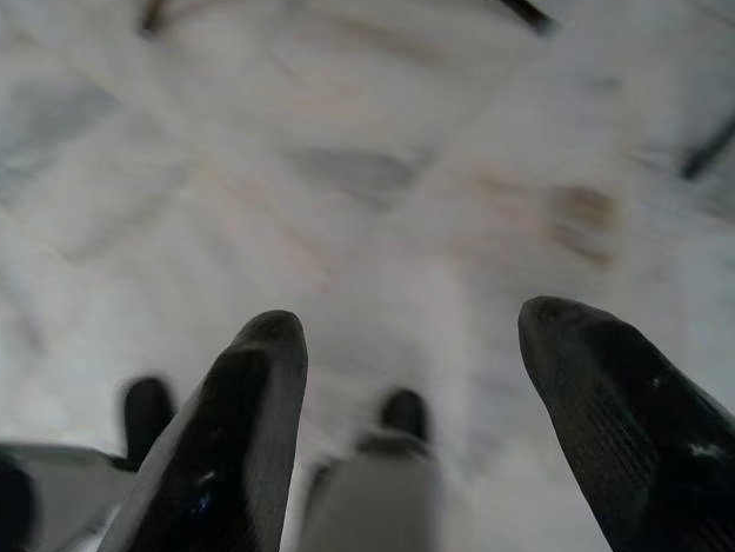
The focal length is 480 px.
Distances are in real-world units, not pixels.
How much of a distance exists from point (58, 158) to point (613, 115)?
2.922 ft

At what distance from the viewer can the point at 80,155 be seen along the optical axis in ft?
2.520

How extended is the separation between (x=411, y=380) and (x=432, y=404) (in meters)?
0.039

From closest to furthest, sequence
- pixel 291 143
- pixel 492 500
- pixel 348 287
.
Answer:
pixel 492 500
pixel 348 287
pixel 291 143

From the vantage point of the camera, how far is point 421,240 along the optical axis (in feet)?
2.164

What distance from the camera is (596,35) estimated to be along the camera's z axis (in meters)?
0.755

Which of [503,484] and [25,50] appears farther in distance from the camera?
[25,50]

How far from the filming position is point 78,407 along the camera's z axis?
668mm

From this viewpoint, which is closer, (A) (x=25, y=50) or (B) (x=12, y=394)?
(B) (x=12, y=394)

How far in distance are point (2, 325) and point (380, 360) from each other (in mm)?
573

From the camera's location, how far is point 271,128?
0.744 metres

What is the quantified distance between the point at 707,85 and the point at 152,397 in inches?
36.42

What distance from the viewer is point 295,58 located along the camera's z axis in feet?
2.511

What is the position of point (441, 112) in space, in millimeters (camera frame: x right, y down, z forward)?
(115, -255, 737)

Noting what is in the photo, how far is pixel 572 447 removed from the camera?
82 mm

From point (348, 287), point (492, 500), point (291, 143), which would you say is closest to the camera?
point (492, 500)

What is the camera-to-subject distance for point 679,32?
0.761 metres

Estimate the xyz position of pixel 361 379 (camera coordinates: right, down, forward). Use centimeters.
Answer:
(-0.8, 13.4, 61.3)

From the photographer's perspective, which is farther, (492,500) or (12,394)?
(12,394)

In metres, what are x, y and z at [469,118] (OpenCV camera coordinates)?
(0.158, -0.244, 0.732)

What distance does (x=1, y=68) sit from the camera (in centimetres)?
80.9

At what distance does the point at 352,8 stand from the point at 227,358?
2.744 feet

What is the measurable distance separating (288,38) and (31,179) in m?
0.479
